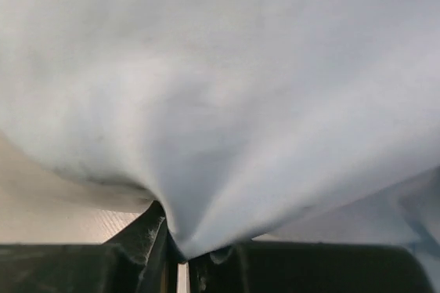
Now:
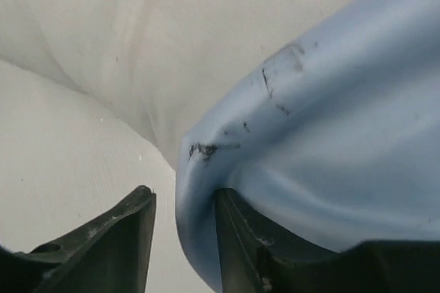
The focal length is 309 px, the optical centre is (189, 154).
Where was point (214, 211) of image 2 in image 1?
moved
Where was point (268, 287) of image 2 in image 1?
on the gripper
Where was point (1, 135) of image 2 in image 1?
out of view
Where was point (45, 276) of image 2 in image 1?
on the gripper
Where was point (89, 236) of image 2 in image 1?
on the gripper
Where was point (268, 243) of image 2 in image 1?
on the gripper
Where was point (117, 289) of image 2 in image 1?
on the gripper
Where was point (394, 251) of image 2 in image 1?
on the gripper
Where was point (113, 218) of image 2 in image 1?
on the gripper
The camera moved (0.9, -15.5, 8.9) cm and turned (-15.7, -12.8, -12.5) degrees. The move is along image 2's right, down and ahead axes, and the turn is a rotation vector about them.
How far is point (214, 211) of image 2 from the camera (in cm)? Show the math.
In image 1: it moved, so can't triangulate
Depth ≈ 13.8 cm
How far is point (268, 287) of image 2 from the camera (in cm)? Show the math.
In image 1: it moves with the camera, so can't triangulate
Depth ≈ 5.4 cm
